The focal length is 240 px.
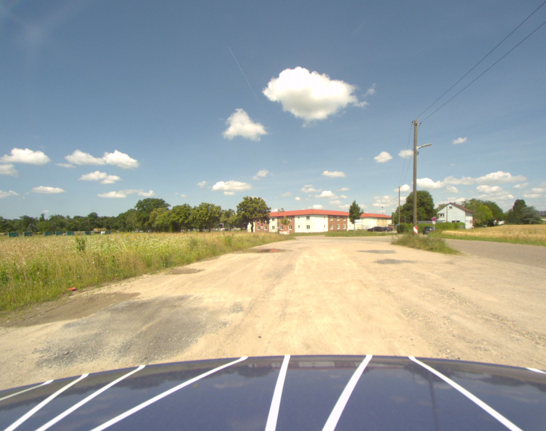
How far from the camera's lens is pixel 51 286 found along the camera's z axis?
6.32 metres

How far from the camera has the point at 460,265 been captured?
338 inches

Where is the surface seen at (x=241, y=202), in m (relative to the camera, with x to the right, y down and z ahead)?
(-7.60, -2.96, 59.98)

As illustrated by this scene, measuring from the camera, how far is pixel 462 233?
24456mm

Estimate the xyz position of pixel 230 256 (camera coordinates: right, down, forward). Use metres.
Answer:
(-2.56, 2.52, 14.73)

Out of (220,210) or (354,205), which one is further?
(220,210)

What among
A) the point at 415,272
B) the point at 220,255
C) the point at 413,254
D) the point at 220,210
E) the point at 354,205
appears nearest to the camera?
the point at 415,272

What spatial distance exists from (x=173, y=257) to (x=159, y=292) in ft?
16.7

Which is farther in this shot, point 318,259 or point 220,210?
point 220,210

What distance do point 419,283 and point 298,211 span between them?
72744 millimetres

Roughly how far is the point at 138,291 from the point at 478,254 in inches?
550

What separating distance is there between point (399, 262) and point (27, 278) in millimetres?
12010

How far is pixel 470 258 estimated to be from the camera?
32.7 ft

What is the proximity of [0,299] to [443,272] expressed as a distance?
11655mm

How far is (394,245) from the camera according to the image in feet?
54.7

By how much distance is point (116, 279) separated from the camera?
795 cm

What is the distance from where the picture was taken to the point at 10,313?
5.02 metres

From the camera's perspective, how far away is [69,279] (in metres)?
6.75

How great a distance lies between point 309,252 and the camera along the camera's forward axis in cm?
1518

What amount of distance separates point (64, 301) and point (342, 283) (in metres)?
6.96

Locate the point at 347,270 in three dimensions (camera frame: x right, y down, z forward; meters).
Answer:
(2.78, 2.01, 8.62)

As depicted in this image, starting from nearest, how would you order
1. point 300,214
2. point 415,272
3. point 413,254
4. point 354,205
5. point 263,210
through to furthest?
point 415,272
point 413,254
point 354,205
point 263,210
point 300,214

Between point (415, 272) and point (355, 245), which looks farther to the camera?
point (355, 245)
